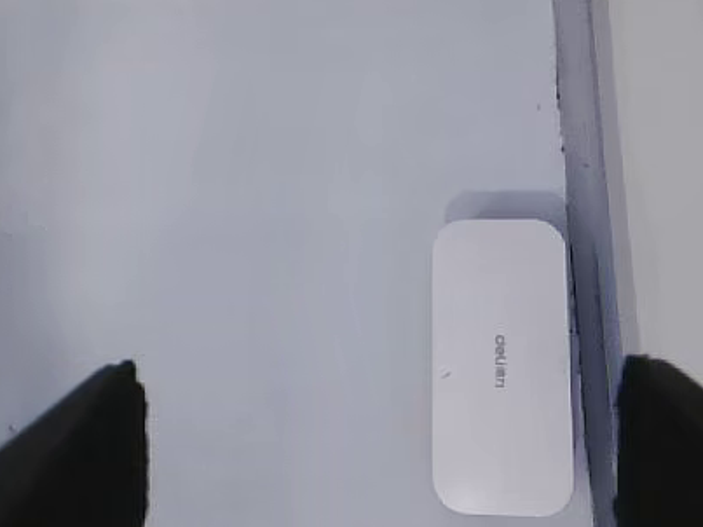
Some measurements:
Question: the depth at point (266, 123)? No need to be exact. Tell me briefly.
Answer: Seen from the camera, point (266, 123) lies at a depth of 18 inches.

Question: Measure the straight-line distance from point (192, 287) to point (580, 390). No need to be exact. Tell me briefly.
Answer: Going straight from point (192, 287) to point (580, 390) covers 8 inches.

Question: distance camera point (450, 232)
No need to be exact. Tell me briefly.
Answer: From the lens, point (450, 232) is about 16 inches away.

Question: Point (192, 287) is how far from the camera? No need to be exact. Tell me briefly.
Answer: The distance between the lens and point (192, 287) is 17 inches.

